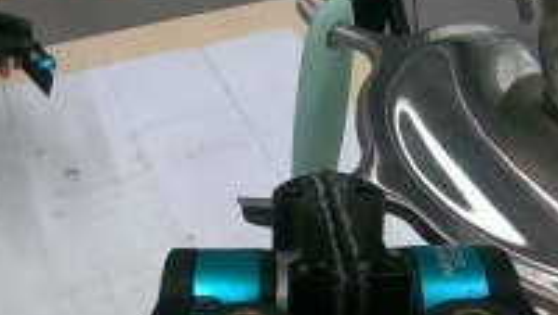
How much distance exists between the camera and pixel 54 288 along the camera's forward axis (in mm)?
536

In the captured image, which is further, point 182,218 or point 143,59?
point 143,59

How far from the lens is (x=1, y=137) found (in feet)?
2.197

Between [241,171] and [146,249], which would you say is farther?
[241,171]

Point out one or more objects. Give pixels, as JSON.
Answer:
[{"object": "pale green spatula", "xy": [319, 90]}]

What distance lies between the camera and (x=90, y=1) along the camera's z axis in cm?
205.6

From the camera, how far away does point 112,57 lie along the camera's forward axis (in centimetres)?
80.1

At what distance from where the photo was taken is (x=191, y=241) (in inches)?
22.89

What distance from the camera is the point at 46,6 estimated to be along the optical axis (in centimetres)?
202.3

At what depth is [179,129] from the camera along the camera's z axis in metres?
0.694

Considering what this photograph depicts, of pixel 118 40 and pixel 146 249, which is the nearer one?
pixel 146 249

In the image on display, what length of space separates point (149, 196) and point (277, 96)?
214 mm

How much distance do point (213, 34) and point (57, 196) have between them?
0.342m

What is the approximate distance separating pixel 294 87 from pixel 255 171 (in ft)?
0.495

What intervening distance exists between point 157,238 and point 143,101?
8.21 inches

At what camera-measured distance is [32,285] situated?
536 mm

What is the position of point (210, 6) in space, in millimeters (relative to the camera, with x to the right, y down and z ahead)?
(-233, -504, 2077)

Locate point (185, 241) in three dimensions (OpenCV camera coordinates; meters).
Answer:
(-0.091, 0.082, 0.581)
